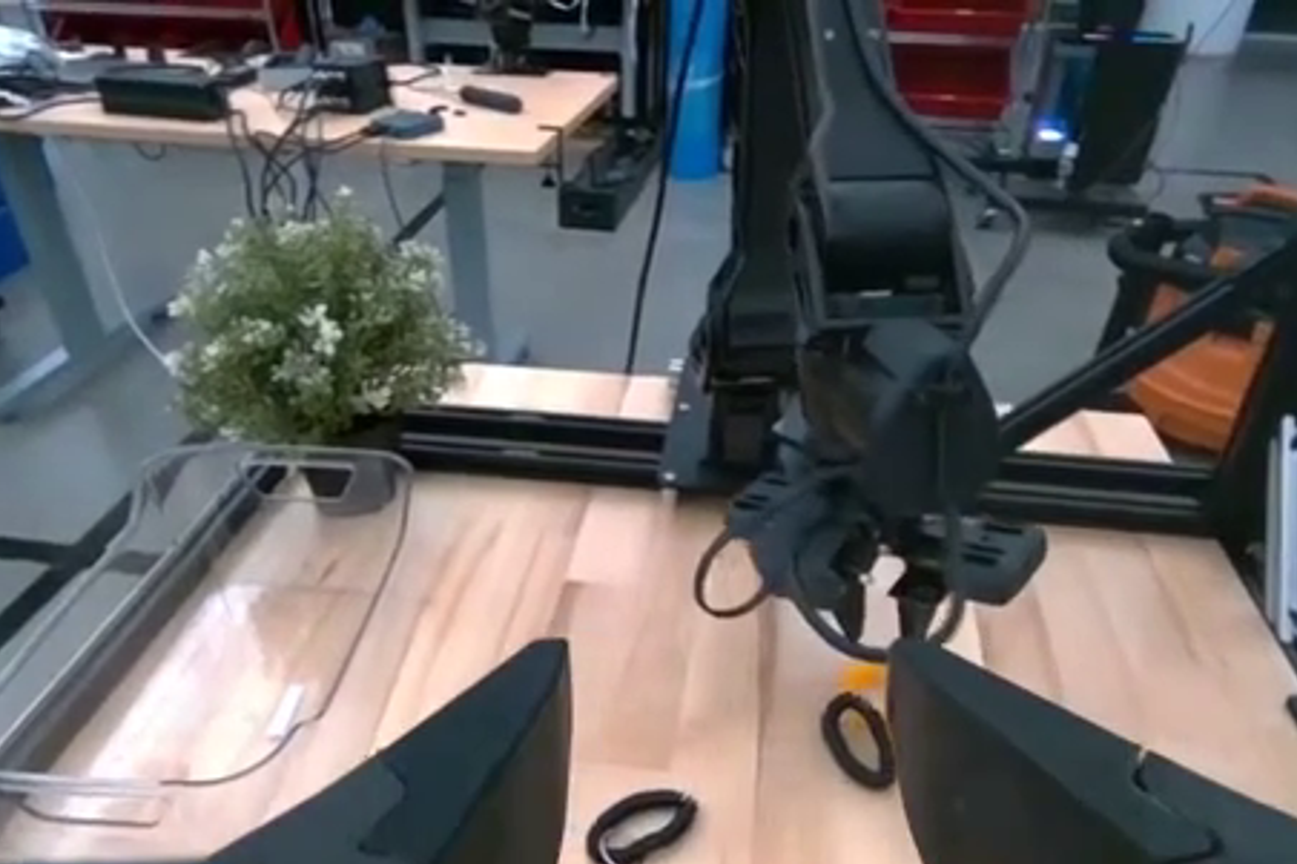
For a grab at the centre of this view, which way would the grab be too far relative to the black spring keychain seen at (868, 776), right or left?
Left

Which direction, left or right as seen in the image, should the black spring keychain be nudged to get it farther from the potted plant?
Right

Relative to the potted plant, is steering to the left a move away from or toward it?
Toward

